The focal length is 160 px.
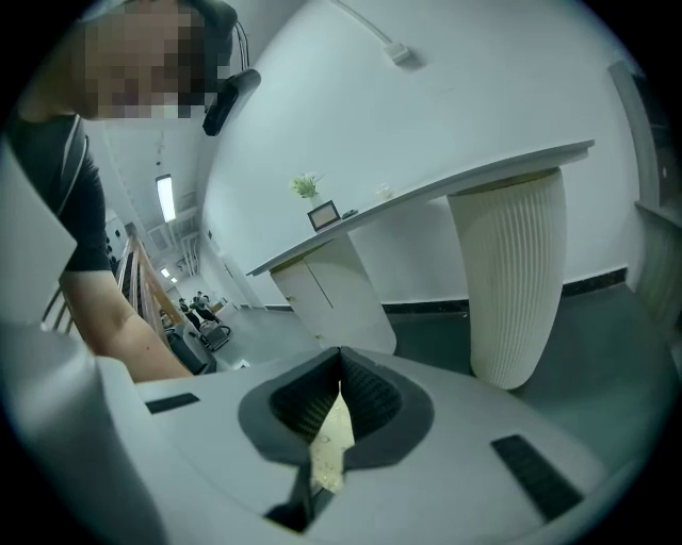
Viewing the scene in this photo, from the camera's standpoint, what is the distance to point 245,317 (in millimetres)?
2889

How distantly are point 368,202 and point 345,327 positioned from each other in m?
0.630

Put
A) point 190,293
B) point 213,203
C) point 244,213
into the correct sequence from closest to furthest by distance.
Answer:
point 244,213 < point 213,203 < point 190,293

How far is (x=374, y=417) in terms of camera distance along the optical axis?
0.227 feet

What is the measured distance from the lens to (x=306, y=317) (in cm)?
64.5

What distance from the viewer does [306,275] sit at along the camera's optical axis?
56.1cm

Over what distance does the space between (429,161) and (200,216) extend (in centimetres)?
393.1

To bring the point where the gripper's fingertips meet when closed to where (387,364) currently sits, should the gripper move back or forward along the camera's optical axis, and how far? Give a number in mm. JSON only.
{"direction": "back", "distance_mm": 24}

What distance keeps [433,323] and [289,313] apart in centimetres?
179.9

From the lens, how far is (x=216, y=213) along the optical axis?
2038 millimetres

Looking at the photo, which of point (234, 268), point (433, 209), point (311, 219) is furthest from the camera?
point (234, 268)

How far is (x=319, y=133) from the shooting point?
0.727 meters

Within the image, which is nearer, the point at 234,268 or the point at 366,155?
the point at 366,155

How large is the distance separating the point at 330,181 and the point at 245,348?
2.056m

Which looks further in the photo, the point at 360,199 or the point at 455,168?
the point at 360,199

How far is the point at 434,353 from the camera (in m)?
0.689

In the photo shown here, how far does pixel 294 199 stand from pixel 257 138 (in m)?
0.607

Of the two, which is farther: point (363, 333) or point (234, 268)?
point (234, 268)

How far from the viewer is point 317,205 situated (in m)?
0.827

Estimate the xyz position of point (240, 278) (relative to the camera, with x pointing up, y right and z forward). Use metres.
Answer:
(-0.152, -1.864, 2.760)

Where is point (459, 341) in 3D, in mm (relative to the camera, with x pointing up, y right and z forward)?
(-359, 609, 665)

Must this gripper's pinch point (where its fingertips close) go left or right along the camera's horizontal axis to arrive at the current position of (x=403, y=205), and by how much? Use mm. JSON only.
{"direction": "right", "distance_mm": 114}

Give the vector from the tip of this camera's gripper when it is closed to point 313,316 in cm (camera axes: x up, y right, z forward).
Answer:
(-13.3, -9.5, 51.9)

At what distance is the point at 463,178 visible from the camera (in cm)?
17.1

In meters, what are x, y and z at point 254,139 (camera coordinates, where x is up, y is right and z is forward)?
(1.027, -0.669, 0.973)

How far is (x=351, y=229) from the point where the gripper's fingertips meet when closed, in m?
0.268

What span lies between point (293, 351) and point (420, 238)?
4.311 feet
